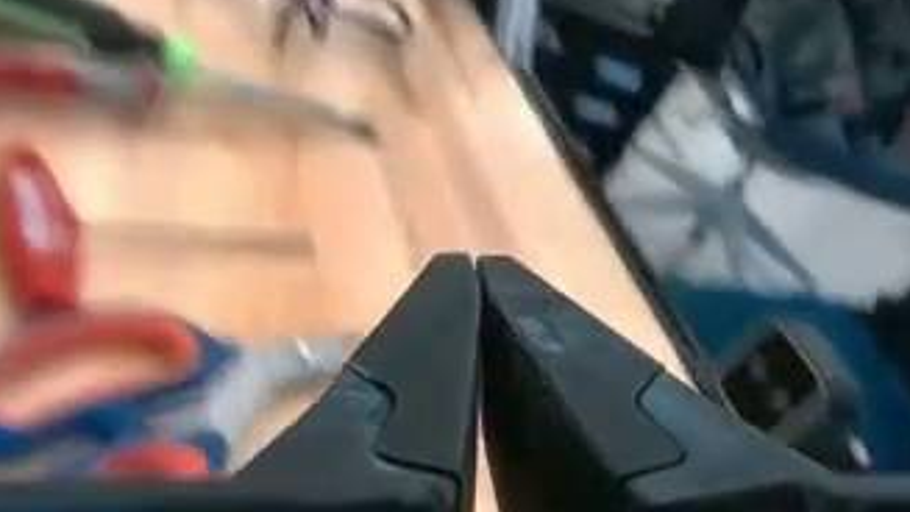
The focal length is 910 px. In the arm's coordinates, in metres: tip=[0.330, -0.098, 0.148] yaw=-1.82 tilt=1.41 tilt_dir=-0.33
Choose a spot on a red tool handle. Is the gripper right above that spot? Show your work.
Red tool handle: at (37, 232)
Going straight down, the gripper lands: below the image
Error right in the image ~ -0.067 m
Error up in the image ~ 0.151 m
Image right, in the arm's axes = (cos(yaw), sin(yaw)) = (cos(-1.82), sin(-1.82)) = (-0.247, -0.969)
Image up, in the arm's axes = (-sin(yaw), cos(yaw)) = (0.969, -0.247)
Move = error right * image right + error up * image up = -0.067 * (-0.247, -0.969) + 0.151 * (0.969, -0.247) = (0.163, 0.028) m
New position = tip + move = (0.330, -0.098) + (0.163, 0.028) = (0.493, -0.070) m
Length of the move = sqrt(0.163**2 + 0.028**2) = 0.165 m
Lined up (within 0.02 m)? 0.165 >= 0.02, so no
